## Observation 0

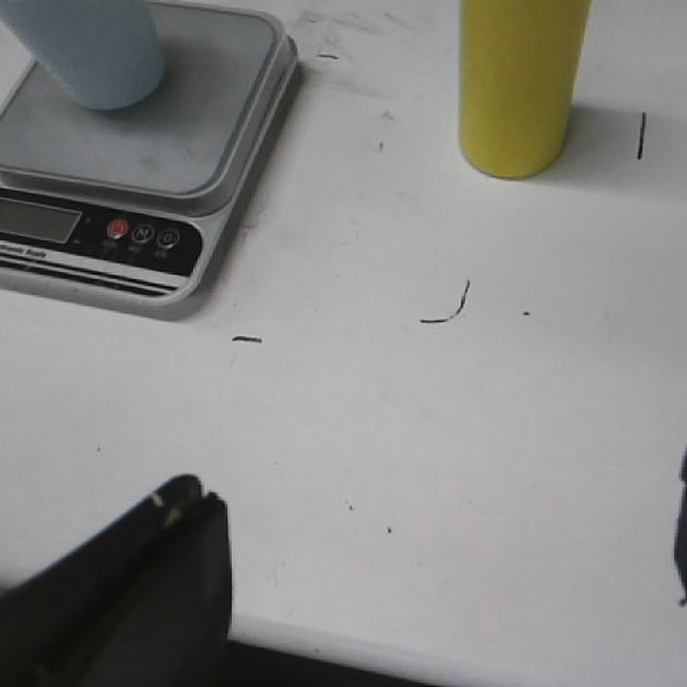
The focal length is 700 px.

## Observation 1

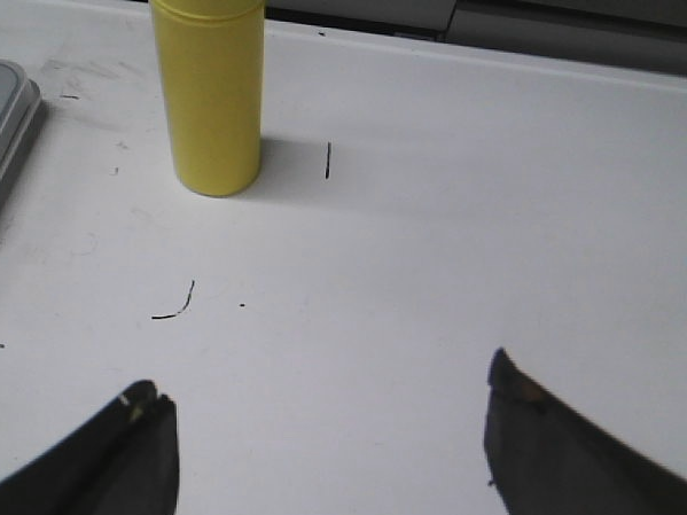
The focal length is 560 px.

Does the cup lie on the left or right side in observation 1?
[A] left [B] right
A

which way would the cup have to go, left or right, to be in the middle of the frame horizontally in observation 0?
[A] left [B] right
A

